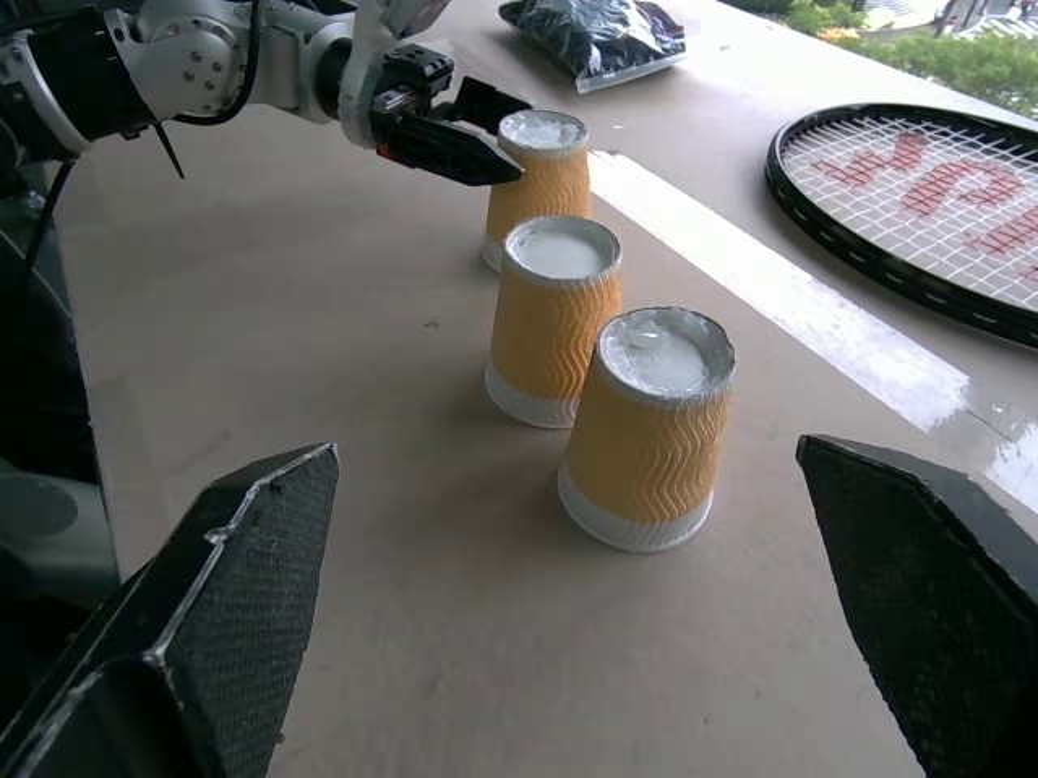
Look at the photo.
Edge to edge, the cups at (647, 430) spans 6 centimetres.
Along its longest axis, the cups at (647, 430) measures 10 centimetres.
